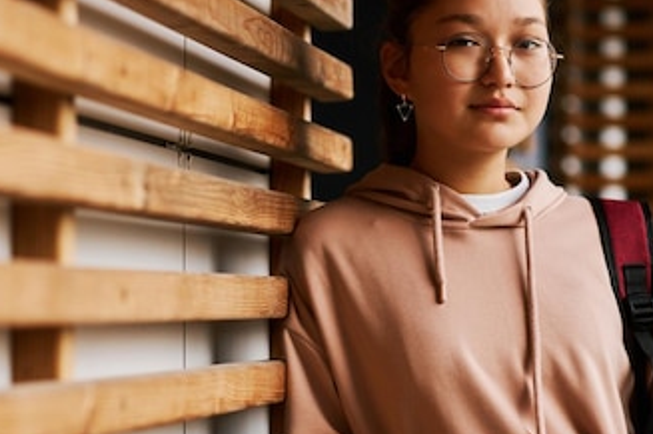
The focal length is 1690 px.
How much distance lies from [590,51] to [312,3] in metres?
3.19

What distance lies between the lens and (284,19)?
7.33ft

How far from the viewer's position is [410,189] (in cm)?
209

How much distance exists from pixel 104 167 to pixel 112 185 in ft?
0.09

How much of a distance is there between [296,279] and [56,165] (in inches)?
31.7

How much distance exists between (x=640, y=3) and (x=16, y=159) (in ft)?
13.9

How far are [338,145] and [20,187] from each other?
1.21 metres

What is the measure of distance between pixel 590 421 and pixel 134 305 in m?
0.74

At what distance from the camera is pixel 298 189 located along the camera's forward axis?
2.28 m

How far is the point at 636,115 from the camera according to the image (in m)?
5.24

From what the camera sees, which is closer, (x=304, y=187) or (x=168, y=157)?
(x=168, y=157)

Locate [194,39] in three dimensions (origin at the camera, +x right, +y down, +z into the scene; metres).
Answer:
(-0.14, -0.18, 1.75)

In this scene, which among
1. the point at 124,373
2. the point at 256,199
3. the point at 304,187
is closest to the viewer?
the point at 124,373

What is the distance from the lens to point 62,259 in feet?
4.37

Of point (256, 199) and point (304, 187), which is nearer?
point (256, 199)

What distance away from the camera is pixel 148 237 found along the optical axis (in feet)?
5.66

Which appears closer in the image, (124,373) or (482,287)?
(124,373)

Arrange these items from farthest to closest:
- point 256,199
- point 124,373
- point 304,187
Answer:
point 304,187 → point 256,199 → point 124,373

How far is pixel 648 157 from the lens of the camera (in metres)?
5.22

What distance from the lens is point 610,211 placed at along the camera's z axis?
84.1 inches

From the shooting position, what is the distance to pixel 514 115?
2.04m

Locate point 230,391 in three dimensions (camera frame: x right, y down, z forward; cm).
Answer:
(-10, 18, 178)

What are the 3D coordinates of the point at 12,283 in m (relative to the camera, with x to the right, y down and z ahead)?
(-0.22, 0.05, 1.17)
